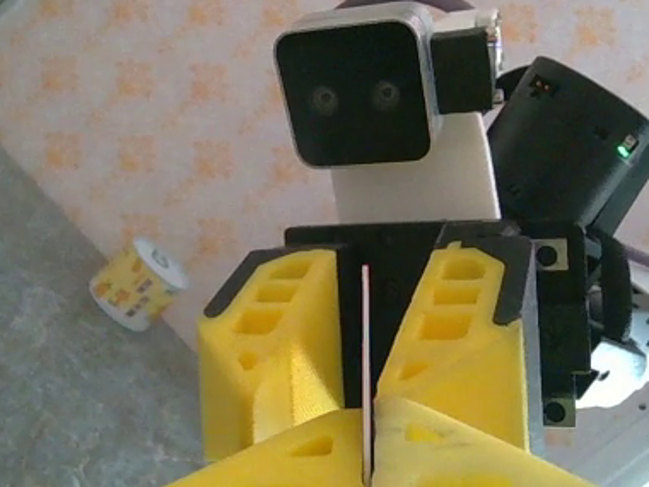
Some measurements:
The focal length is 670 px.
the can, width
a) 2 inches
b) 3 inches
c) 1 inch

b)

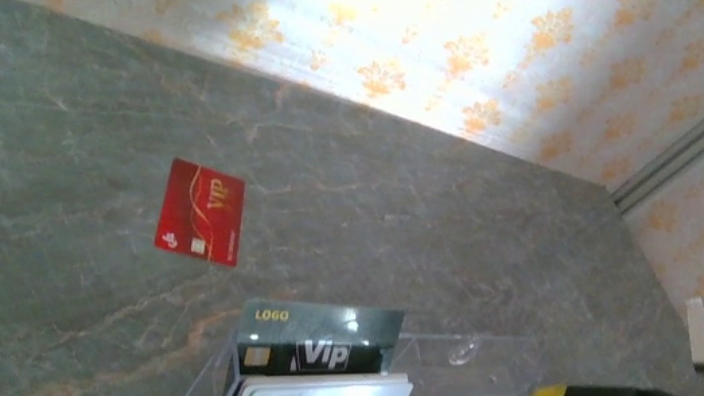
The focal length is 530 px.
the red card, width

2 inches

